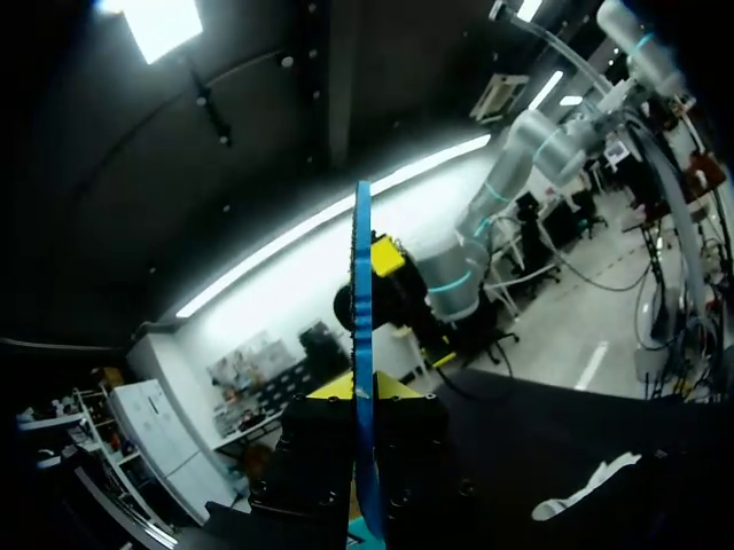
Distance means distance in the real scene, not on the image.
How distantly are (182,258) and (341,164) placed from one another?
2655 millimetres

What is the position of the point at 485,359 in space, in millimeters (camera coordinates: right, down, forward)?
(1230, 812, 2246)

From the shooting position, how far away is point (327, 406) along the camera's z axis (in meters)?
0.082

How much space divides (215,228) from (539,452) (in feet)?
12.130

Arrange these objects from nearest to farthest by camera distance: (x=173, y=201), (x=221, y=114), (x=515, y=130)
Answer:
(x=515, y=130) → (x=221, y=114) → (x=173, y=201)

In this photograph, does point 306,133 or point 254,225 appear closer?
point 306,133

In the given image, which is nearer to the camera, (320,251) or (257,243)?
(257,243)

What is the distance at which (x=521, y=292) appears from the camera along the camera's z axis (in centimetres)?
312.0

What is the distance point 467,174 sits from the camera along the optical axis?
148.99 inches

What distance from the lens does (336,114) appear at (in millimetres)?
2039

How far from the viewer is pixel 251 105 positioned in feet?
5.391

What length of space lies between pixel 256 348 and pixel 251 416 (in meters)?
0.940

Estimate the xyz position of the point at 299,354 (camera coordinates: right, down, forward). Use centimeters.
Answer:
(-89.0, 94.1, 295.3)

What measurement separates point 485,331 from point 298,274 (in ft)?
7.887

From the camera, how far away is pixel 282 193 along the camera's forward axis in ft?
10.050

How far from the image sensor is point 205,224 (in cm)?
263.0

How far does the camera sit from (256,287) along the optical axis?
3082 millimetres

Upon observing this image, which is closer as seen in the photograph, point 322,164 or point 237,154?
point 237,154

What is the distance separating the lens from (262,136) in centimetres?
210.1

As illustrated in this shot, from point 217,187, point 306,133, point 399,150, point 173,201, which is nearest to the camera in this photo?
point 173,201

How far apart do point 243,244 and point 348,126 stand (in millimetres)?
2008

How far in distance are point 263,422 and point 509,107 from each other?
5898mm

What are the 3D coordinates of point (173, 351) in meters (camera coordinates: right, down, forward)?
(-2.942, 1.045, 2.670)
